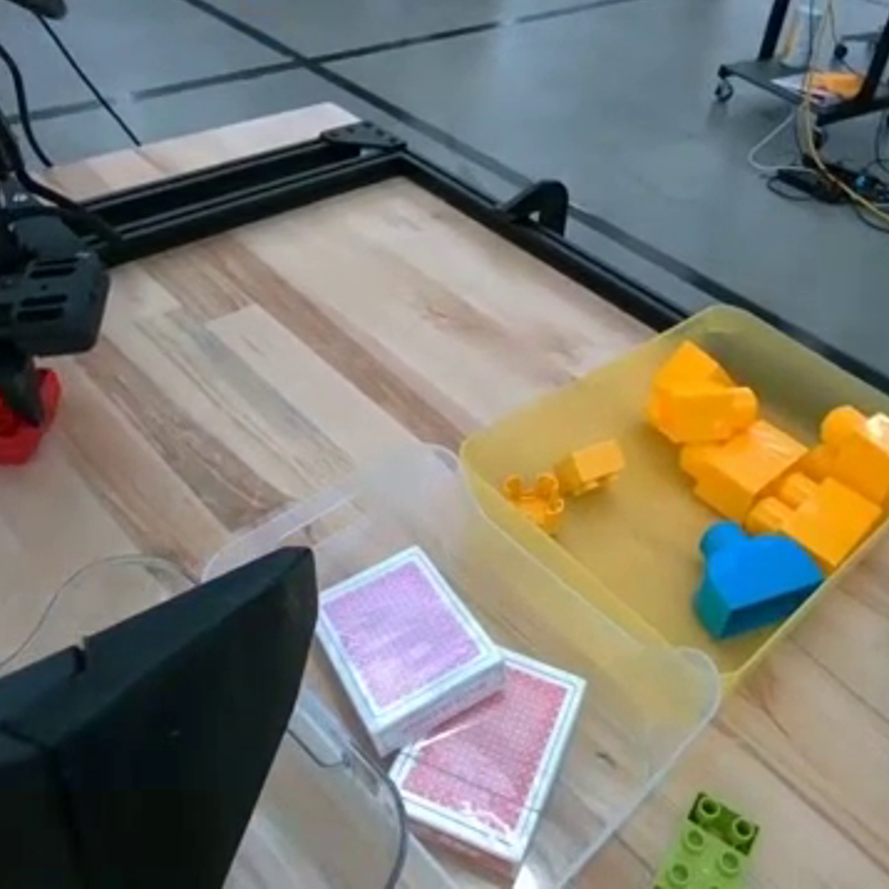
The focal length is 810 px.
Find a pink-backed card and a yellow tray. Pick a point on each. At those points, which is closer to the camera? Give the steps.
Pink-backed card: pixel (415, 654), depth ≈ 37.3 cm
Yellow tray: pixel (624, 550), depth ≈ 48.3 cm
Comparison: 37.3 < 48.3
Answer: pink-backed card
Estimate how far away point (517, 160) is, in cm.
284.6
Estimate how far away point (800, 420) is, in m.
0.558
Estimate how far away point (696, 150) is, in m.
3.056
